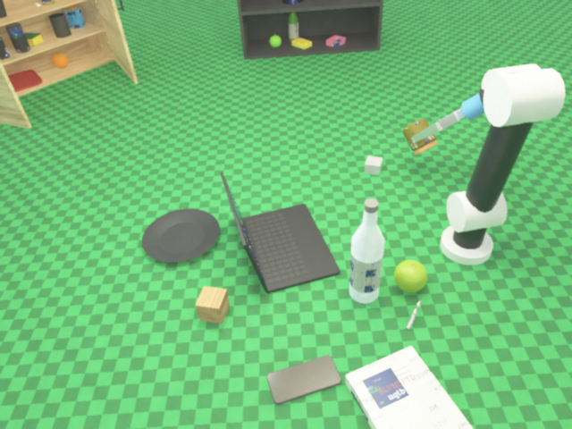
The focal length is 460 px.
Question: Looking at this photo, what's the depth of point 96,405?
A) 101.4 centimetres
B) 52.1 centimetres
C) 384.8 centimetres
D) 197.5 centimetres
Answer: A

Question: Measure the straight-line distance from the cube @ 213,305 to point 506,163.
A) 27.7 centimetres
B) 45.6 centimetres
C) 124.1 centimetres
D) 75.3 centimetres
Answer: D

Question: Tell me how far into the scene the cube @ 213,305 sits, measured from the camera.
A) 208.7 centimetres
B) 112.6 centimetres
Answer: B

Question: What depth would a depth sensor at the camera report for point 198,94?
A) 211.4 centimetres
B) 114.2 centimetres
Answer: A

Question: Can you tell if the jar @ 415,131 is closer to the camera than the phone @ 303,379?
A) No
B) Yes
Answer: A

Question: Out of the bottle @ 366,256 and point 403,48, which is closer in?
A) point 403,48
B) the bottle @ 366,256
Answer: B

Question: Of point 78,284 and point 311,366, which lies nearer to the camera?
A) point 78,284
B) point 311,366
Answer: B

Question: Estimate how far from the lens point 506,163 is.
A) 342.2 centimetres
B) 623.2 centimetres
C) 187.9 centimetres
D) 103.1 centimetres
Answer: D

